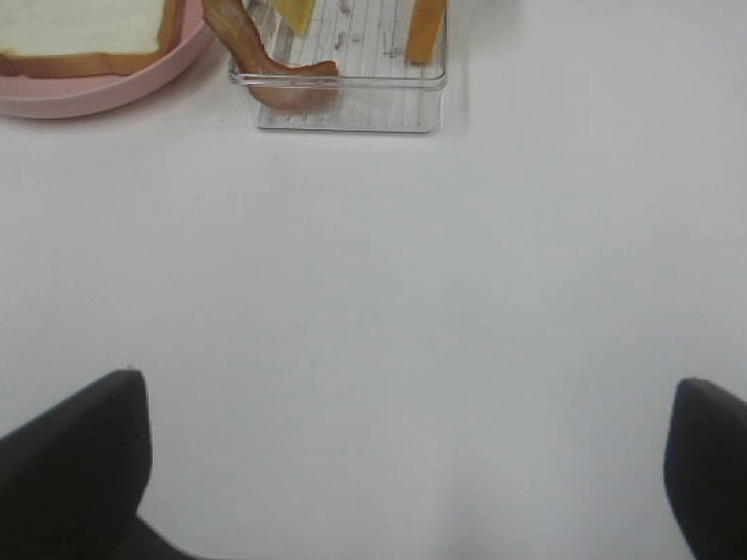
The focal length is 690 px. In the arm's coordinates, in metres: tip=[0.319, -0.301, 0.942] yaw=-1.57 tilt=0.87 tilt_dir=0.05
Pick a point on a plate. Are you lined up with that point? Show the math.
Plate: at (18, 97)
Going straight down, the gripper lands at: (430, 547)
Offset right in the image ≈ -0.250 m
Offset up in the image ≈ 0.260 m
Image right, in the arm's axes = (cos(yaw), sin(yaw)) = (cos(-1.57), sin(-1.57)) = (0.001, -1.000)
Image up, in the arm's axes = (-sin(yaw), cos(yaw)) = (1.000, 0.001)
Move = offset right · image right + offset up · image up = -0.250 · (0.001, -1.000) + 0.260 · (1.000, 0.001) = (0.260, 0.250) m
New position = tip + move = (0.319, -0.301) + (0.260, 0.250) = (0.579, -0.051) m
Length of the move = √(0.260² + 0.250²) = 0.361 m
Lined up (within 0.02 m)? 0.361 ≥ 0.02, so no
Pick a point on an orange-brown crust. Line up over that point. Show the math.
Orange-brown crust: at (98, 62)
Going straight down, the gripper lands at: (430, 547)
Offset right in the image ≈ -0.216 m
Offset up in the image ≈ 0.303 m
Image right, in the arm's axes = (cos(yaw), sin(yaw)) = (cos(-1.57), sin(-1.57)) = (0.001, -1.000)
Image up, in the arm's axes = (-sin(yaw), cos(yaw)) = (1.000, 0.001)
Move = offset right · image right + offset up · image up = -0.216 · (0.001, -1.000) + 0.303 · (1.000, 0.001) = (0.303, 0.216) m
New position = tip + move = (0.319, -0.301) + (0.303, 0.216) = (0.622, -0.085) m
Length of the move = √(0.303² + 0.216²) = 0.372 m
Lined up already (within 0.02 m)? 0.372 ≥ 0.02, so no
